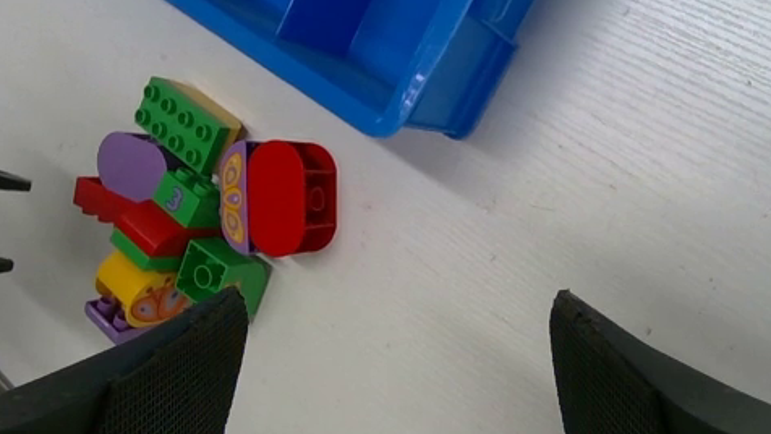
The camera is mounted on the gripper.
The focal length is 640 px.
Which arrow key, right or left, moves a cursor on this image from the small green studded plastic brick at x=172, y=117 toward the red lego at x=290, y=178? Right
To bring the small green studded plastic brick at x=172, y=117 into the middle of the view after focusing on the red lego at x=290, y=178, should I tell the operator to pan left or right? Left
